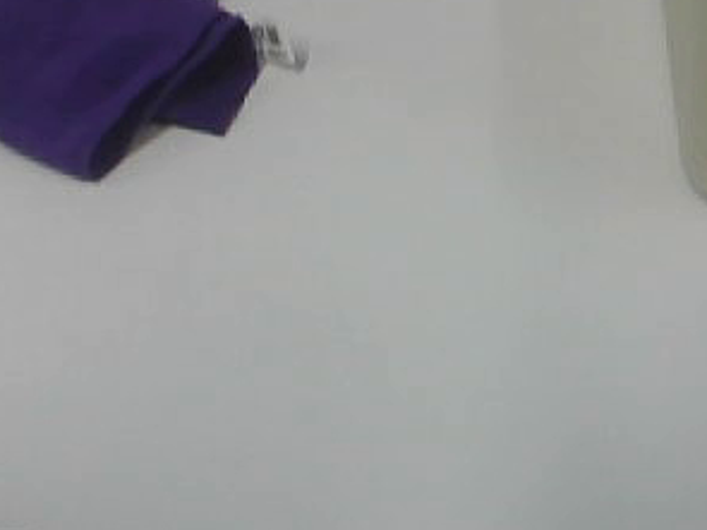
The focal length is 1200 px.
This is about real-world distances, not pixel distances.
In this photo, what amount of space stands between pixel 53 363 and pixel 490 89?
0.834ft

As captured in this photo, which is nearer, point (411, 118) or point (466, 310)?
point (466, 310)

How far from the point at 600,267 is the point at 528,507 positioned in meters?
0.127

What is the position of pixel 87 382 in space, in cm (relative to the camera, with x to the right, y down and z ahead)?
(-11.0, 4.9, 50.1)

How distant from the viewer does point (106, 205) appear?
1.868ft

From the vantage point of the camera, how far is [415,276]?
52.7 cm

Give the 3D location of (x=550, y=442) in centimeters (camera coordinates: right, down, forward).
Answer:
(7.7, 7.0, 46.5)

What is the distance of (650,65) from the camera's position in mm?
612

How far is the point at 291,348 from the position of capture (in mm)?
505

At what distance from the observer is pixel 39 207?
57.1cm

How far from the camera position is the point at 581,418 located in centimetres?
47.2

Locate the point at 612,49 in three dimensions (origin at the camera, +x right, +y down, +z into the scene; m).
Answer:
(0.135, -0.112, 0.623)

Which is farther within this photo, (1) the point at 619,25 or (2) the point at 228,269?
(1) the point at 619,25

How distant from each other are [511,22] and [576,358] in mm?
226

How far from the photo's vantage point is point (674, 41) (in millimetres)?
584

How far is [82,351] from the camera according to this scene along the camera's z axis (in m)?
0.512

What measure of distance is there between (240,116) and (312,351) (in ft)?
0.510

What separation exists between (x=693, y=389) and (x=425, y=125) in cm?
19.4

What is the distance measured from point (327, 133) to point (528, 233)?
0.118 metres

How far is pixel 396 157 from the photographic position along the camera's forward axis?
1.900 feet

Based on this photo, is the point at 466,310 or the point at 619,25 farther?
the point at 619,25

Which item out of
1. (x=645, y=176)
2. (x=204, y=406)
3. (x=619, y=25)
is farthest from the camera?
(x=619, y=25)

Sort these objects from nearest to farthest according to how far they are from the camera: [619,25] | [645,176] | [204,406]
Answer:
[204,406]
[645,176]
[619,25]
